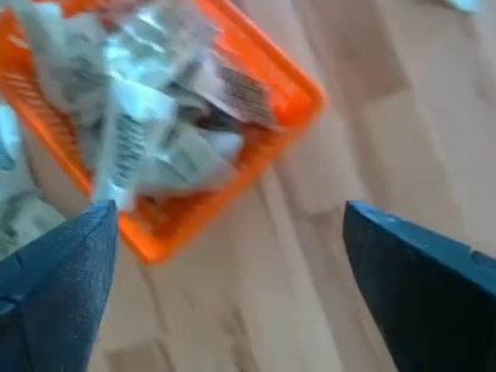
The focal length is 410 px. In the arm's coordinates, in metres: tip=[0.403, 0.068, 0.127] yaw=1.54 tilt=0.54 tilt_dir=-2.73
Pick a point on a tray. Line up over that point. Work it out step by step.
Tray: pixel (285, 82)
Spot straight below the gripper: (272, 206)
Offset right in the image ~ 0.010 m
Offset up in the image ~ 0.060 m
Image right, in the arm's axes = (cos(yaw), sin(yaw)) = (cos(1.54), sin(1.54)) = (0.031, 1.000)
Image up, in the arm's axes = (-sin(yaw), cos(yaw)) = (-1.000, 0.031)
Move = offset right * image right + offset up * image up = 0.010 * (0.031, 1.000) + 0.060 * (-1.000, 0.031) = (-0.060, 0.012) m
Goal = tip + move = (0.403, 0.068) + (-0.060, 0.012) = (0.343, 0.080) m
Distance to move = sqrt((-0.060)**2 + 0.012**2) = 0.061 m
Lined up already (within 0.02 m)? 0.061 >= 0.02, so no
